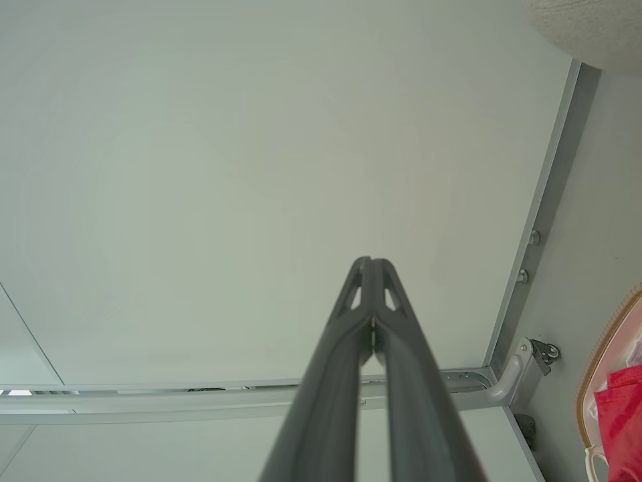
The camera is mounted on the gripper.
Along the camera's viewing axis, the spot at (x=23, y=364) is 86.3 cm out.
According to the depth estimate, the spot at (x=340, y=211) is 66.2 cm from the camera.
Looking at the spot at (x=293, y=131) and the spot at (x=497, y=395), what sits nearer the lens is the spot at (x=293, y=131).
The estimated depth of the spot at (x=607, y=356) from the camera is 38.0 cm.
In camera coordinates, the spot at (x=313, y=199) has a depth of 65.2 cm.
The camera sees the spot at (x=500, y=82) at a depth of 53.1 cm.
